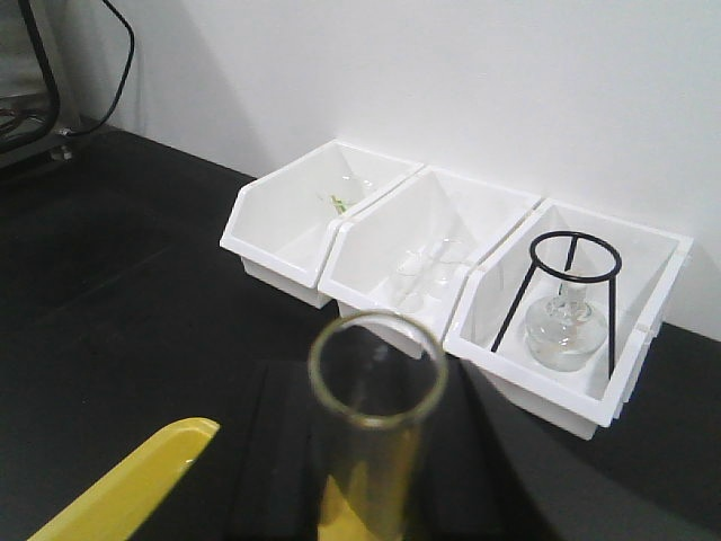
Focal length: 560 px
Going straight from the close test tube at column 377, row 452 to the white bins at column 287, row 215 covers 69.6 cm.
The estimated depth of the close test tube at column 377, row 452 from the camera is 8.4 cm.
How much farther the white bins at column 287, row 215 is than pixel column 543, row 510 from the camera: 70.0 cm.
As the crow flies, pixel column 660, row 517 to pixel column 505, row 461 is 2.0 cm.
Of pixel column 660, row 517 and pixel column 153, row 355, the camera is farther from pixel column 153, row 355.
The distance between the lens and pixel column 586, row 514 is 6.7 cm.
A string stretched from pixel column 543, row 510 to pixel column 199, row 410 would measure 53.9 cm.
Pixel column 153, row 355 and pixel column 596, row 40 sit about 56.8 cm from each other.
